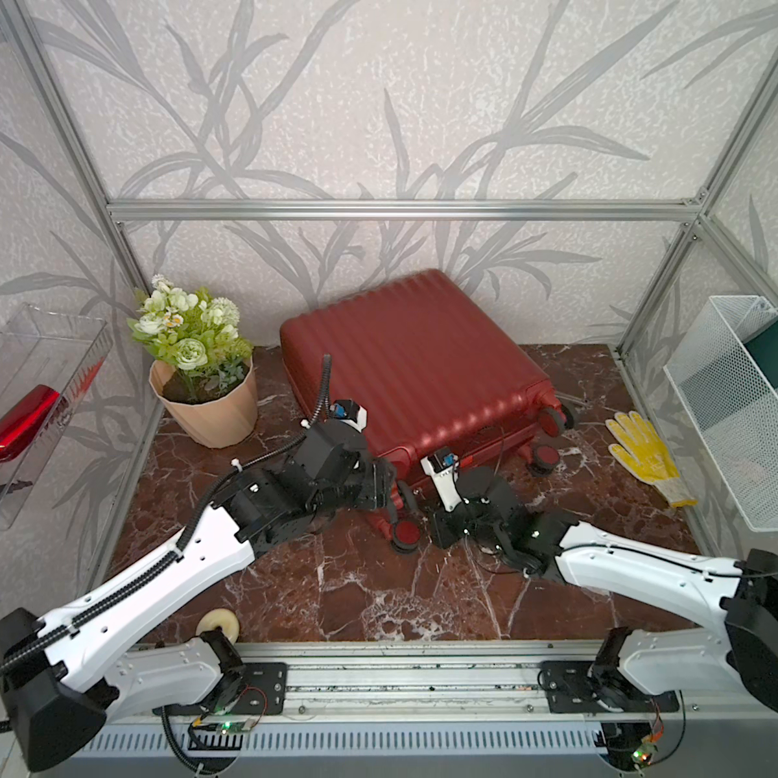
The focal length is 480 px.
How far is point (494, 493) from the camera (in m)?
0.625
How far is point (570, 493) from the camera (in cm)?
97.7
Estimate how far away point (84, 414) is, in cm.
93.3
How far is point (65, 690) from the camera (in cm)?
38.4
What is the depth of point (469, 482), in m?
0.648
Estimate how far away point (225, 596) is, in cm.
84.8
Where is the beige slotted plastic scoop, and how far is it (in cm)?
(568, 378), 117.8 cm
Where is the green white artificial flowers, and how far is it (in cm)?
(209, 354), 86.2 cm
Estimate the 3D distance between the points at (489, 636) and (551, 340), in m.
0.777
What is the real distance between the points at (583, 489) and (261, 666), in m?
0.689
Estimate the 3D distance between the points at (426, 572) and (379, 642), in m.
0.144
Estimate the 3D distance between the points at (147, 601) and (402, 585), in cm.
52.5
